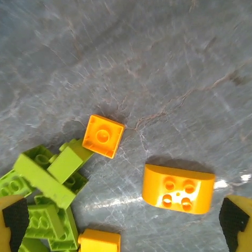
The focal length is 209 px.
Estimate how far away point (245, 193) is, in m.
0.183
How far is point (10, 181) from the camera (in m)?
0.219
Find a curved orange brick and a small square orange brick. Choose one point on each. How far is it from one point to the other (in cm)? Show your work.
Curved orange brick: pixel (179, 189), depth ≈ 17.5 cm
Small square orange brick: pixel (103, 136), depth ≈ 19.0 cm
Gap across the image ≈ 7.9 cm
Depth gap = 19.0 − 17.5 = 1.5 cm
Distance = √(gap across the image² + depth gap²) = √(7.9² + 1.5²) = 8.0 cm
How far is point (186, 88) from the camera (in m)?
0.179
